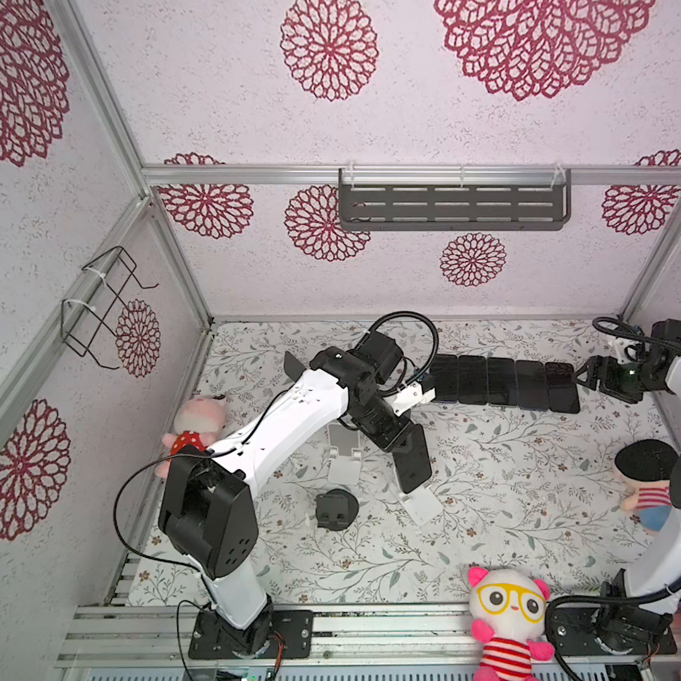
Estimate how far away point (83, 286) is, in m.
0.777
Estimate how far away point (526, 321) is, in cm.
124.0
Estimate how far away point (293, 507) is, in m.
0.901
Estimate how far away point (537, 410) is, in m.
1.047
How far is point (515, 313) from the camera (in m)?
1.275
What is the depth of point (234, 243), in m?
1.096
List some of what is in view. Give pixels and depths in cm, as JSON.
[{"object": "blue-edged black phone", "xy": [532, 383], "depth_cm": 110.4}, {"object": "black round phone stand", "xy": [338, 510], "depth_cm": 85.1}]
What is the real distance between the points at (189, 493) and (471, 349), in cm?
82.1
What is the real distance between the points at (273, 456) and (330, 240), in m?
0.722
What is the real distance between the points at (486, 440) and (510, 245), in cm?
49.0
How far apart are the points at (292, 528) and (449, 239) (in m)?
0.751
